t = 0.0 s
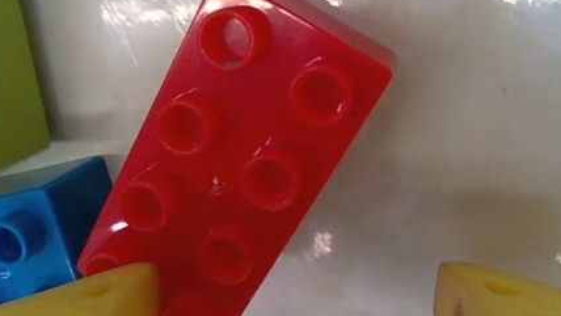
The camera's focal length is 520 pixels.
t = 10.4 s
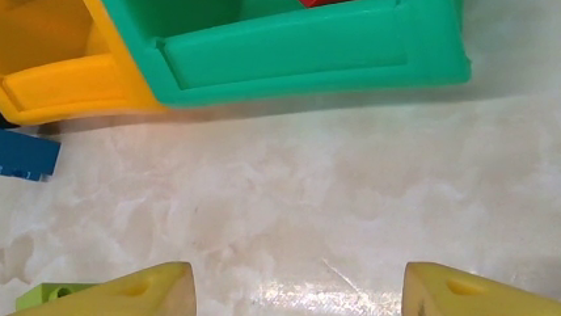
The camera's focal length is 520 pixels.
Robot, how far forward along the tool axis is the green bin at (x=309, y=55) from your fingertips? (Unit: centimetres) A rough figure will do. Approx. 8 cm.
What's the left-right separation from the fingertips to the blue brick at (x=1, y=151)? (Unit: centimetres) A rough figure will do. Left by 16 cm.
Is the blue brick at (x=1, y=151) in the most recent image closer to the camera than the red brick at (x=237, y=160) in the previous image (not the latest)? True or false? False.
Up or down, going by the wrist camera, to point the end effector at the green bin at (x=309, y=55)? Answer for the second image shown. Up.
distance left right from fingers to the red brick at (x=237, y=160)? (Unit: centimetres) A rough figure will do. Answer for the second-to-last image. Left by 1 cm.
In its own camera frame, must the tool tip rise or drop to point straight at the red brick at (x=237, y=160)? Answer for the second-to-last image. Up.
